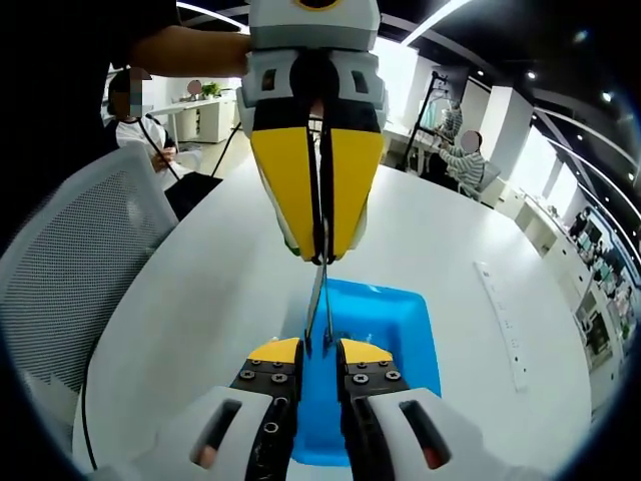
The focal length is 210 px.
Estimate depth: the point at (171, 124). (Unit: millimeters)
Approximately 1891 millimeters.
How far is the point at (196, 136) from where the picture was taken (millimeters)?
I'd say 2815 millimeters.
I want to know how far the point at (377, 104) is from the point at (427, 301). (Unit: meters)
Around 0.276 meters, point to point.
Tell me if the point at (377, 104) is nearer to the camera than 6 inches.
Yes.
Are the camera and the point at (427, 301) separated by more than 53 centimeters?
No.
